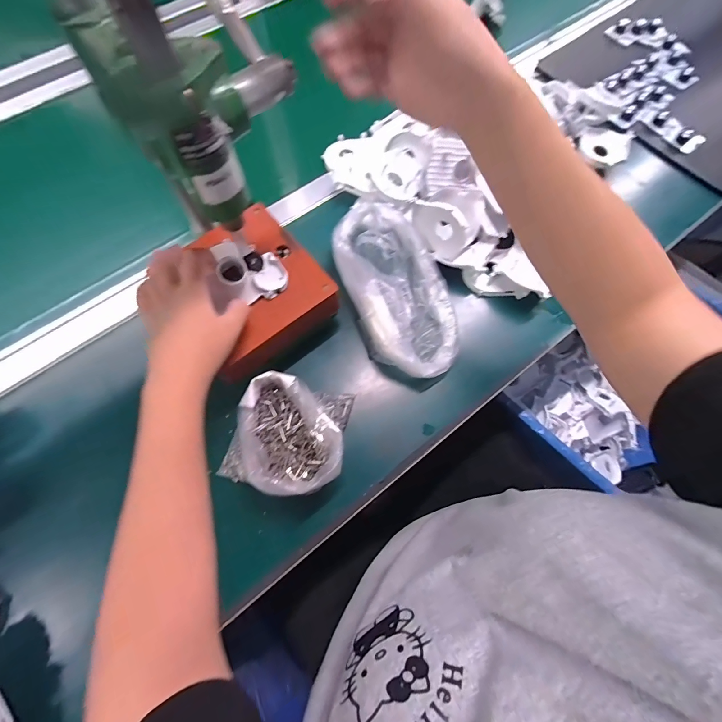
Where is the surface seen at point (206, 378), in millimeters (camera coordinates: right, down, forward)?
(-131, 15, 303)

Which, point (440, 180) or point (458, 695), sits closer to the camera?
point (458, 695)

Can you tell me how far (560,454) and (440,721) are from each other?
45.1 cm

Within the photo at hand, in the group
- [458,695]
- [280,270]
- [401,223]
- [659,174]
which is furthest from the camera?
[659,174]

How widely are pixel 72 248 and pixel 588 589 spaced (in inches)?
79.89

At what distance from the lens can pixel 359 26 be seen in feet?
0.83

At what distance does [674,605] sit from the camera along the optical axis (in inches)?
6.79

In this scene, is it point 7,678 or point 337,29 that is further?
point 7,678

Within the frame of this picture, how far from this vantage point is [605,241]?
27.7cm

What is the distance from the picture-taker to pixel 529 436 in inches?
22.62

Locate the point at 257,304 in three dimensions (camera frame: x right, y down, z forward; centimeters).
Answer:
(-10.7, -5.8, 36.7)

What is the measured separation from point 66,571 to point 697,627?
508mm

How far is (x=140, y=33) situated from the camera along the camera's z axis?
0.589 feet

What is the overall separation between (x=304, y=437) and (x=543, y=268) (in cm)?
27.0

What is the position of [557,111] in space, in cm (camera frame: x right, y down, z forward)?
(26.8, -34.0, 48.7)

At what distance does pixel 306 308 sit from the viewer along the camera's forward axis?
1.243ft

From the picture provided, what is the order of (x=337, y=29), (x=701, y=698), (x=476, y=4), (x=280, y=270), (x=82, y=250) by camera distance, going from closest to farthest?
1. (x=701, y=698)
2. (x=337, y=29)
3. (x=280, y=270)
4. (x=476, y=4)
5. (x=82, y=250)

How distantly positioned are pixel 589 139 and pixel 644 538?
552mm

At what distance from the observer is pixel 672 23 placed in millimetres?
789

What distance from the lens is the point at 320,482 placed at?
1.095 ft

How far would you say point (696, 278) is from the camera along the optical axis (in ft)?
2.05

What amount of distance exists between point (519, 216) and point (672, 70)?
0.59 metres

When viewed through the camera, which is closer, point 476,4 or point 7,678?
point 7,678
